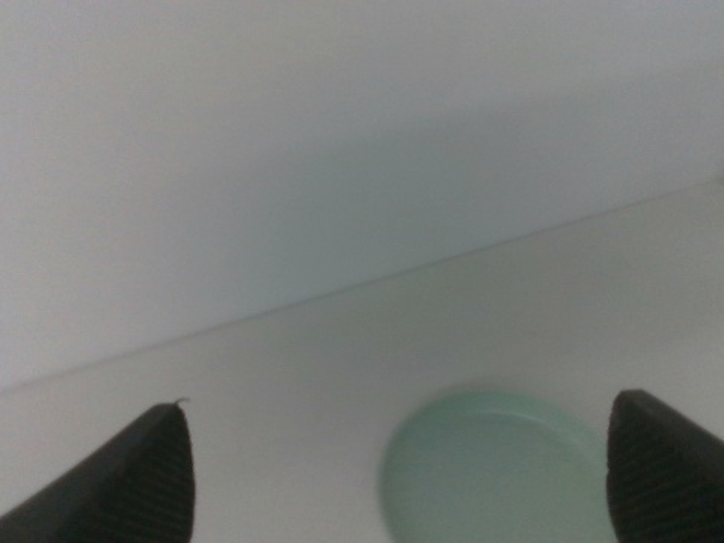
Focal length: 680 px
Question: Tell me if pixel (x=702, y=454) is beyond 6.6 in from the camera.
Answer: No.

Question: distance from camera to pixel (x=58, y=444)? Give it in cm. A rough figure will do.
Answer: It's roughly 58 cm from the lens.

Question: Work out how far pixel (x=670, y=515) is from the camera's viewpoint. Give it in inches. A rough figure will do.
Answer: 4 in.

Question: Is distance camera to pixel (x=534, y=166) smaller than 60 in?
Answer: Yes.

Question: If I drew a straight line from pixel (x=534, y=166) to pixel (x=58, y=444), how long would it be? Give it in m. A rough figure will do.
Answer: They're about 0.54 m apart.

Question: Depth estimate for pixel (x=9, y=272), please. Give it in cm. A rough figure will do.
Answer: 56 cm from the camera.

